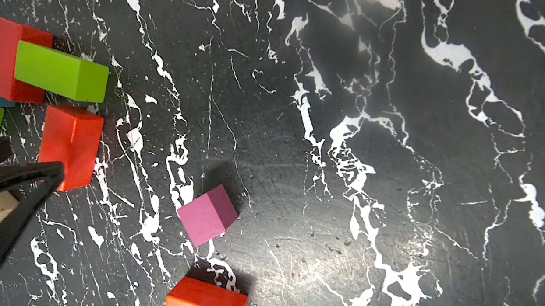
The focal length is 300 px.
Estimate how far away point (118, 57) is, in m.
0.247
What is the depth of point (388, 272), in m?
0.219
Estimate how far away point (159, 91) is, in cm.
24.3
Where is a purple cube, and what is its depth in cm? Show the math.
Location: (208, 215)
Endpoints: (185, 228), (232, 204)
Apparent size = √((232 - 185)² + (228 - 204)²) = 53 px
Physical size ≈ 3.8 cm
Distance from the camera = focal length · physical size / apparent size = 300 · 3.8 / 53 = 21.5 cm
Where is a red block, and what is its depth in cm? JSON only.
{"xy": [71, 139], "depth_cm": 23.2}
